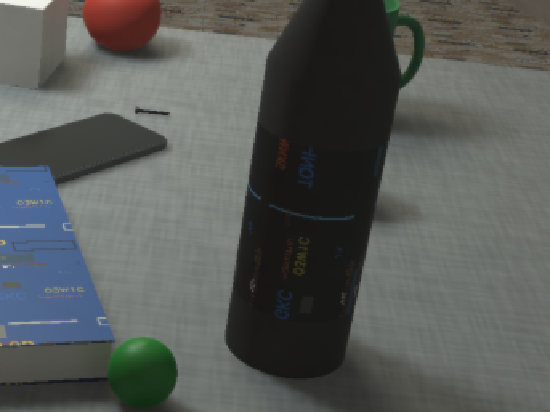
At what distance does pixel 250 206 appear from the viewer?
700mm

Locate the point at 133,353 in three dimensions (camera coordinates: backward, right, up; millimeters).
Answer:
(-654, -78, -82)

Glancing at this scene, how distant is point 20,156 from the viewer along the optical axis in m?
0.934

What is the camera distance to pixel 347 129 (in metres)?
0.656

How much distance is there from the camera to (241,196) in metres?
0.946

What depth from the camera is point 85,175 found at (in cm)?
93.9

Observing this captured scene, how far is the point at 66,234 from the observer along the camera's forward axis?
78.6 centimetres

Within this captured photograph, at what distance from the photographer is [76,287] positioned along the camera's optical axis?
28.60 inches

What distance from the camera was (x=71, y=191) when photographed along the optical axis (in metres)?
0.909

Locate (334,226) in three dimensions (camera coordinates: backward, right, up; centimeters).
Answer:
(-68.2, 3.3, -1.2)

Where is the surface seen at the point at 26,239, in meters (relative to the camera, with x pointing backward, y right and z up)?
(-0.772, -0.163, -0.022)

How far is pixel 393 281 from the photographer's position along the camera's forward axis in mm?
856
